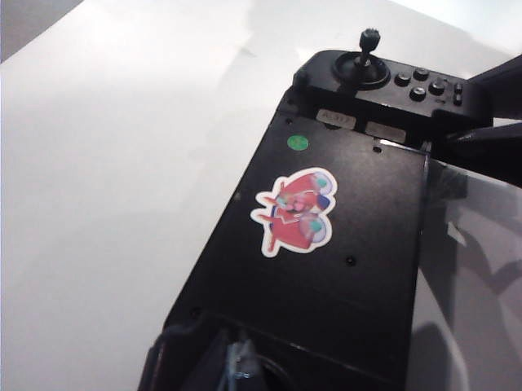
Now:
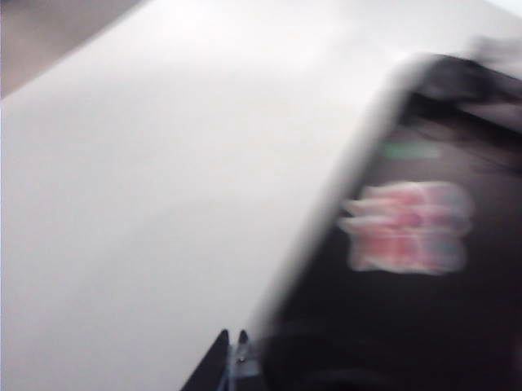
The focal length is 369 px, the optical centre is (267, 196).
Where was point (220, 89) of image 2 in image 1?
[98, 114]
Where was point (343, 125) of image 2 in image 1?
[228, 129]
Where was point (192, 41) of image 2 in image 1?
[63, 72]
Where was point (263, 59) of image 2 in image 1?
[140, 79]
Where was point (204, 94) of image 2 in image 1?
[80, 121]
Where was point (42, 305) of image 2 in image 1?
out of view
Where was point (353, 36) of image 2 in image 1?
[229, 46]
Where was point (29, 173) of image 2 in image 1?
out of view
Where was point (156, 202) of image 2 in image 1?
[37, 236]
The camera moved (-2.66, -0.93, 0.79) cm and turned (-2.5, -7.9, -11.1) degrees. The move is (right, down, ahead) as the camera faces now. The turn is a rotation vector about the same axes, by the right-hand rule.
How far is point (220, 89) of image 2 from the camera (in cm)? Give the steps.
Same point in image 1: (98, 114)
Lens distortion: small
Without the rotation = (98, 114) rotated by (2.5, 7.9, 11.1) degrees = (174, 76)
Disparity in x = 174 − 220 = -46 px
Pixels from centre = 174 − 267 = -93 px
Depth = (focal length × move right − pixels from centre × move ahead) / disparity = (369 × (-2.66) − (-93) × 0.79) / (-46) = (-981.54 − (-73.47)) / (-46) = -908.07 / (-46) = 19.7 cm
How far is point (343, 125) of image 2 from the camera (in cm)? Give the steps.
Same point in image 1: (228, 129)
Lens distortion: small
Without the rotation = (228, 129) rotated by (2.5, 7.9, 11.1) degrees = (294, 111)
Disparity in x = 294 − 343 = -49 px
Pixels from centre = 294 − 267 = 27 px
Depth = (focal length × move right − pixels from centre × move ahead) / disparity = (369 × (-2.66) − 27 × 0.79) / (-49) = (-981.54 − 21.33) / (-49) = -1002.87 / (-49) = 20.5 cm
